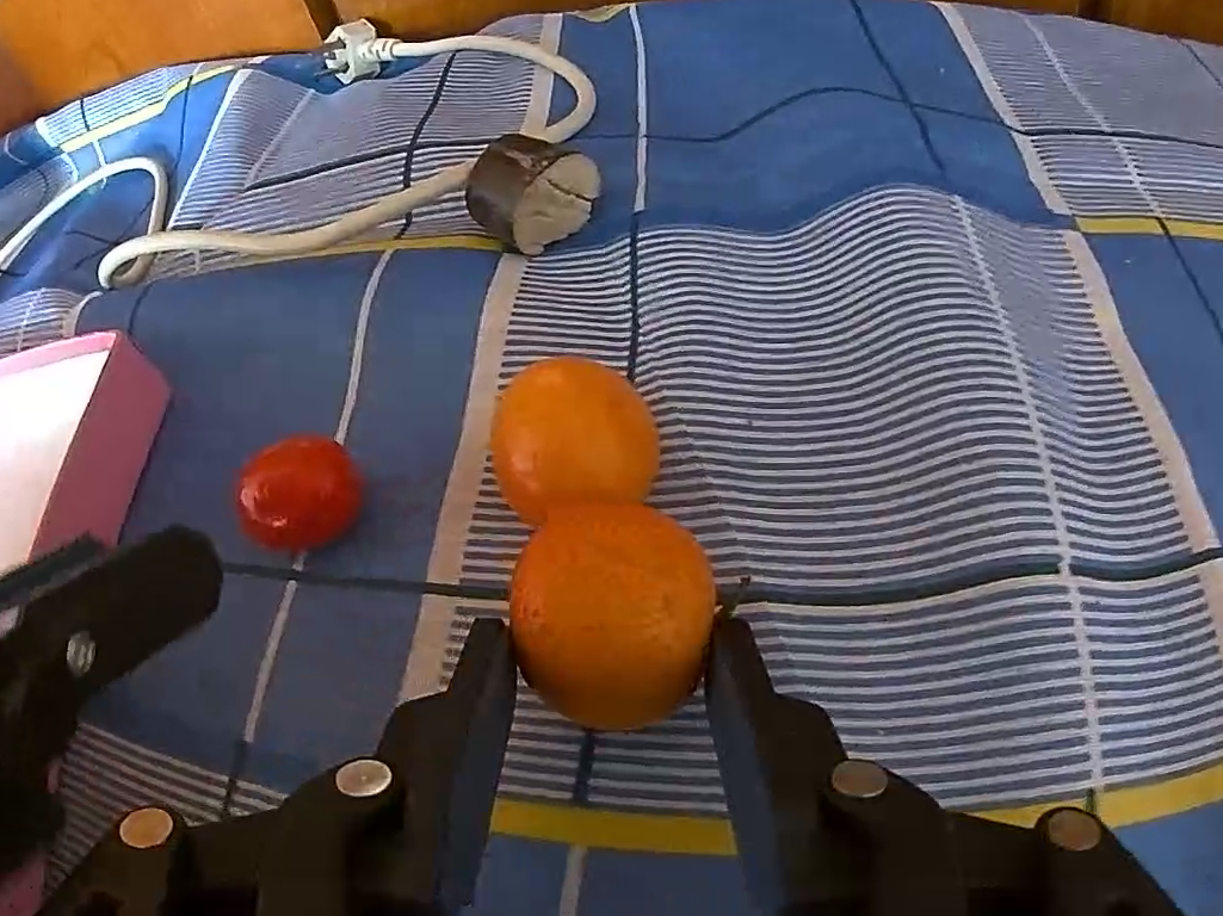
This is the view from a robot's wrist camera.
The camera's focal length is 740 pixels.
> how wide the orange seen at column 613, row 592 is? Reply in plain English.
Something like 3.2cm.
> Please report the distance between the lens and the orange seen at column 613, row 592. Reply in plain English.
10.8cm.
